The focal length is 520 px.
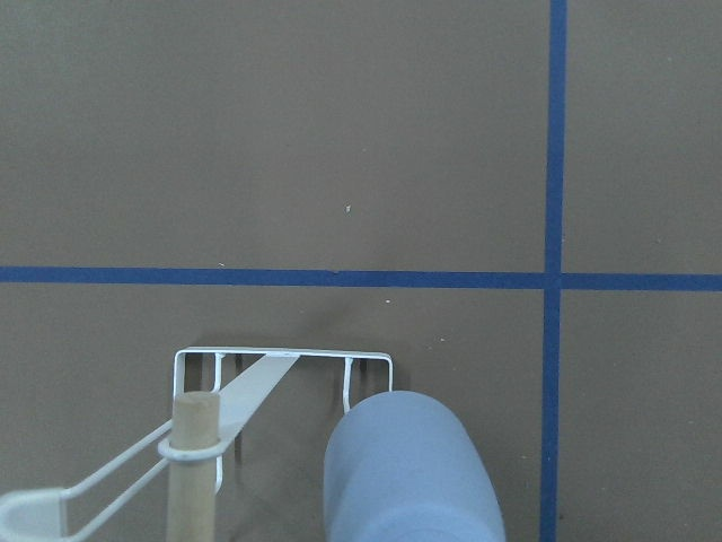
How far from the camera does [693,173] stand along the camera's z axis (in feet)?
1.11

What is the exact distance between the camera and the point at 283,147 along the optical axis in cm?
34.8

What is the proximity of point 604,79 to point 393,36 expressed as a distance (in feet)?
0.46

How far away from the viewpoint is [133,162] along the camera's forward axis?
1.150 ft

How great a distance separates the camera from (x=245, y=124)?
349 millimetres

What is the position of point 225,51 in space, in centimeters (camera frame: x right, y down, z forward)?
(-9.1, -14.8, 34.9)

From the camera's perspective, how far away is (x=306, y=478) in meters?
0.34

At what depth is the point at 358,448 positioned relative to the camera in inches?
7.60

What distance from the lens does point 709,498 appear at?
33.6cm

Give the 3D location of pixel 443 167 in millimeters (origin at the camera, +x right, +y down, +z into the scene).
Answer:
(54, -69, 344)

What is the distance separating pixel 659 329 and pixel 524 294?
90 mm

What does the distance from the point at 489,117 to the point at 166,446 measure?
276 millimetres

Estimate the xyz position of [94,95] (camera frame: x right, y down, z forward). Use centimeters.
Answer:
(-18.0, -12.0, 35.2)

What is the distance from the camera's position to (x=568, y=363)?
1.117ft

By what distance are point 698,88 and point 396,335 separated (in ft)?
0.84

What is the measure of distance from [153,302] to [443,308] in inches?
7.58

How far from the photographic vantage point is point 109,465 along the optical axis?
34.8 cm

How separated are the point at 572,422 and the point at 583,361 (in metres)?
0.04
